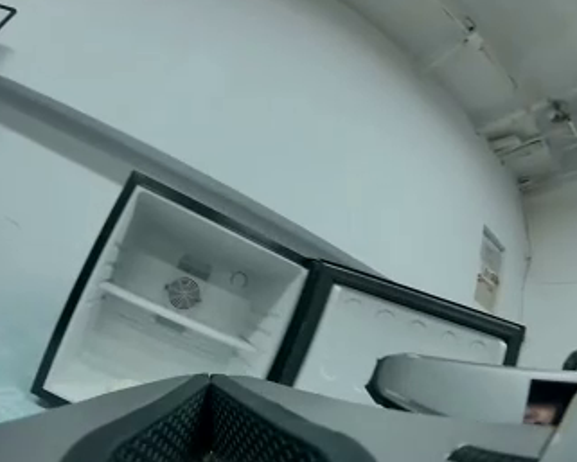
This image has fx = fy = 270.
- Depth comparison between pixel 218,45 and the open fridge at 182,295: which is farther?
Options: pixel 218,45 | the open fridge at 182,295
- pixel 218,45
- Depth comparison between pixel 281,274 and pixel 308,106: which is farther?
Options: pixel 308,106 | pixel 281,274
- pixel 308,106
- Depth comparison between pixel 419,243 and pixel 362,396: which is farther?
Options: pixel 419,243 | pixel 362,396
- pixel 419,243
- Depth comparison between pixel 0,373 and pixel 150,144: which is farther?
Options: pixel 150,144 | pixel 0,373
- pixel 150,144
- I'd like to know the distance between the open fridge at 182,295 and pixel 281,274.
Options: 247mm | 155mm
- 247mm
